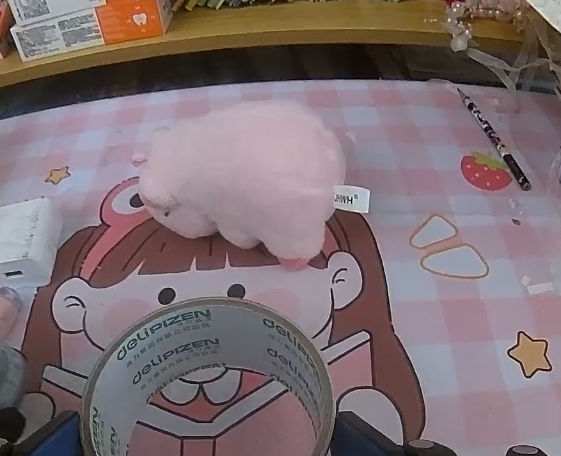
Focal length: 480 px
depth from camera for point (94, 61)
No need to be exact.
It's about 0.40 meters away.

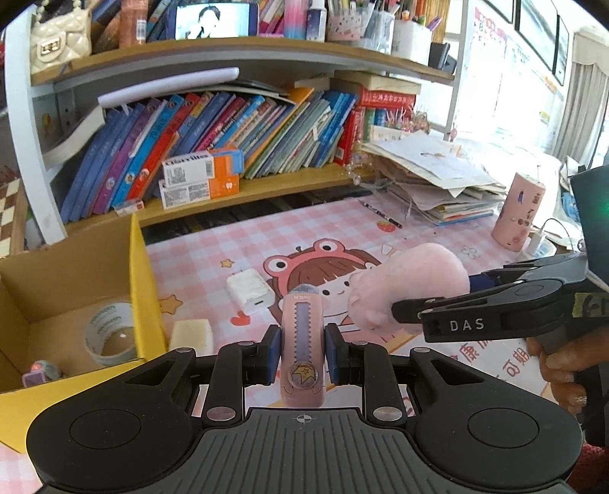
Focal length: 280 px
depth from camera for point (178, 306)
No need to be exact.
It's about 0.34 meters away.

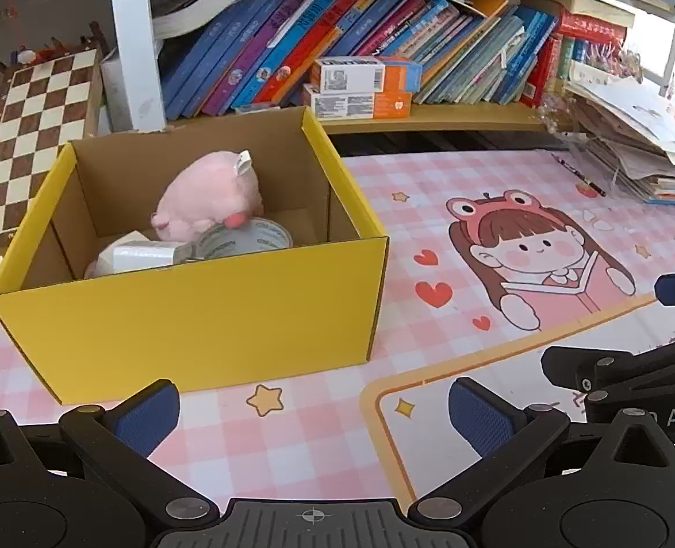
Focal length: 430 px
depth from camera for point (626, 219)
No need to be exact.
It's about 0.51 meters away.

